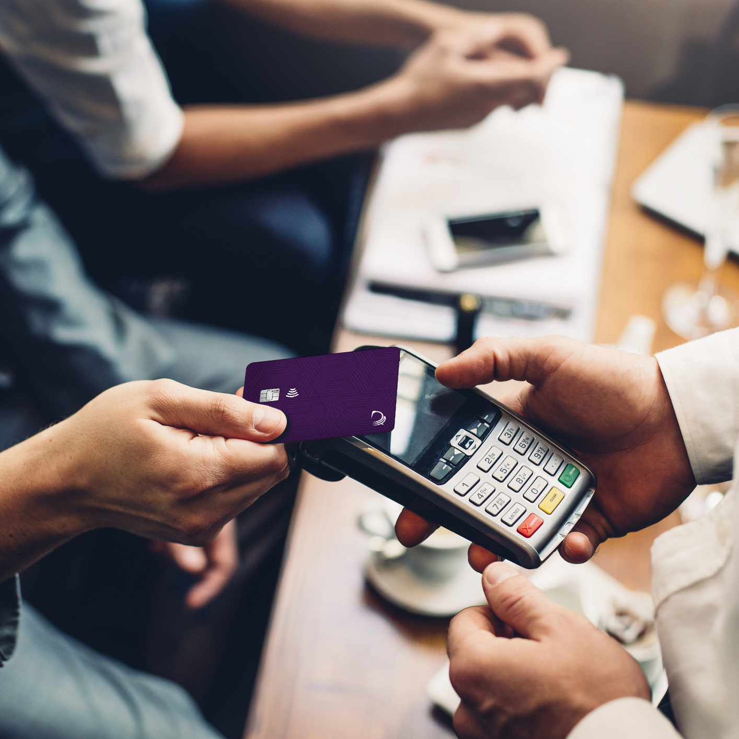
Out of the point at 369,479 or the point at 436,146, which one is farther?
the point at 436,146

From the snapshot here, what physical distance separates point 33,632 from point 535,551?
547mm

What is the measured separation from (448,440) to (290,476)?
23.7 inches

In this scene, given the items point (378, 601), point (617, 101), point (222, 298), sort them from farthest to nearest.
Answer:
point (222, 298)
point (617, 101)
point (378, 601)

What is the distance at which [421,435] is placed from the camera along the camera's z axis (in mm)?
508

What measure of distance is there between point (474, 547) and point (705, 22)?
1437 mm

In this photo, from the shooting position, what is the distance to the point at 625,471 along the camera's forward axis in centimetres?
57

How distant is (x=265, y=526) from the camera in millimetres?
1020

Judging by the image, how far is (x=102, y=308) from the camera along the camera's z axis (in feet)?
2.84

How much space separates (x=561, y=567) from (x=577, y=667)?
19 centimetres

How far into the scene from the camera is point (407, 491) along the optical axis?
0.49 meters

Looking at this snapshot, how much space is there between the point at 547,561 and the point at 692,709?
0.22 m

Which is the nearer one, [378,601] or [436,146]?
[378,601]

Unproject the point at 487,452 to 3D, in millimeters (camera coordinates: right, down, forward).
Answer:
(98, 69, 518)

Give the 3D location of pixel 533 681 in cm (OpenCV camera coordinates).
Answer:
(11, 21, 41)

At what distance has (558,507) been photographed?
0.51m

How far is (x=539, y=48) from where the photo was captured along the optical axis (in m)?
0.91

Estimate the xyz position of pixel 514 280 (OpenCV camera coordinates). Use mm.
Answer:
(179, -110, 771)

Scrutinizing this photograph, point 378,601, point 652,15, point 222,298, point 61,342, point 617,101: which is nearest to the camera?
point 378,601

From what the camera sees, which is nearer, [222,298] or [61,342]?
[61,342]

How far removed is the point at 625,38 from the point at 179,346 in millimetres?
1270

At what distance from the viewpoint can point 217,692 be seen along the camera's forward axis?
0.97m

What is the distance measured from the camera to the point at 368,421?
46cm
